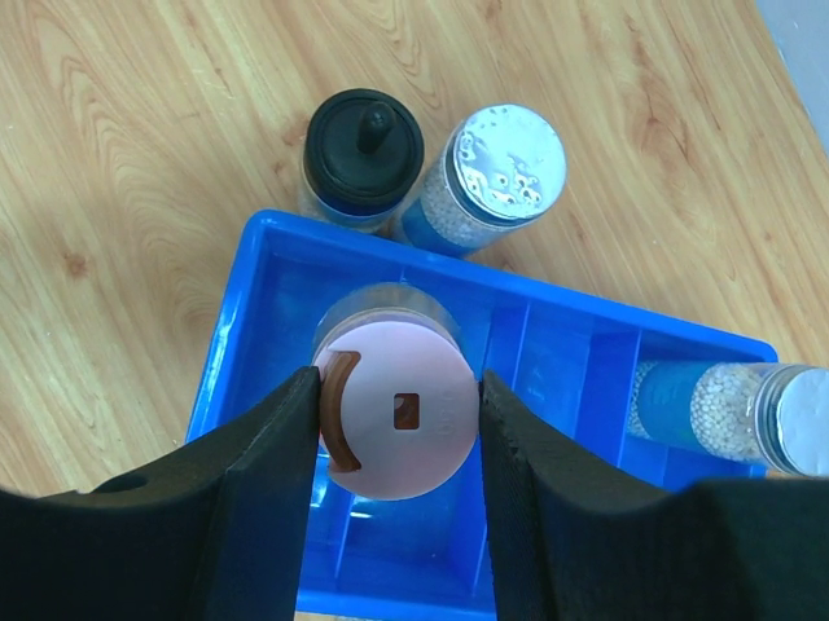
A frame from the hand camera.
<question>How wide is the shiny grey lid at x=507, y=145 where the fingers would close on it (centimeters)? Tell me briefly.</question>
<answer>The real-world width of the shiny grey lid at x=507, y=145 is close to 5.6 cm.</answer>
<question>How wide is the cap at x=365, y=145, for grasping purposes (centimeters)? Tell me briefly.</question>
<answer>For the cap at x=365, y=145, the width is 6.0 cm.</answer>
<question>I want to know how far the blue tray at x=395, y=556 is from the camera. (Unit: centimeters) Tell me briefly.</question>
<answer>The blue tray at x=395, y=556 lies at roughly 37.2 cm from the camera.</answer>
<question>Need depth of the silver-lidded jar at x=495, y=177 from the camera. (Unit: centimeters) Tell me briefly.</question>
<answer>Along the camera's viewing axis, the silver-lidded jar at x=495, y=177 is 25.6 cm out.</answer>
